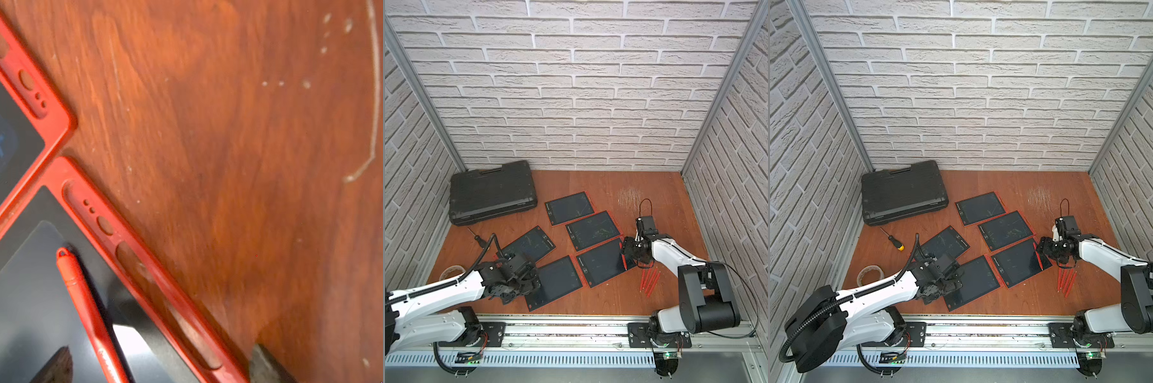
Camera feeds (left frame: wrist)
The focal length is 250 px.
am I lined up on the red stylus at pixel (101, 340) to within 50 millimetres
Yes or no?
yes
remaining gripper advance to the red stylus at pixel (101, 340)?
~10 millimetres
